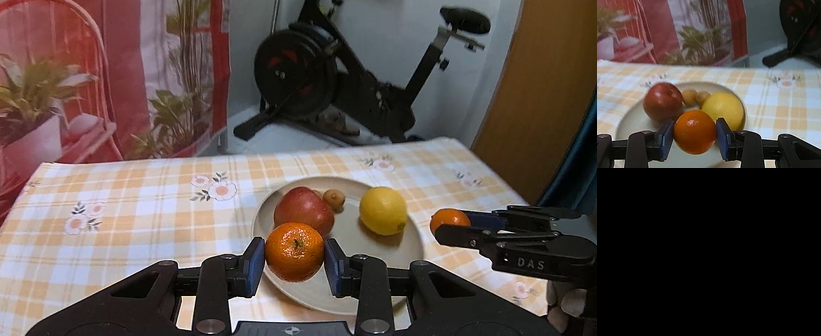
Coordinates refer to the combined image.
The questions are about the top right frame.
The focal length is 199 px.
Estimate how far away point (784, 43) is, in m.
1.50
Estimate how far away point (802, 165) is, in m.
0.06
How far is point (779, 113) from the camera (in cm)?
27.9
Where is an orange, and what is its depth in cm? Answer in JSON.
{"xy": [694, 131], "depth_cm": 13.0}
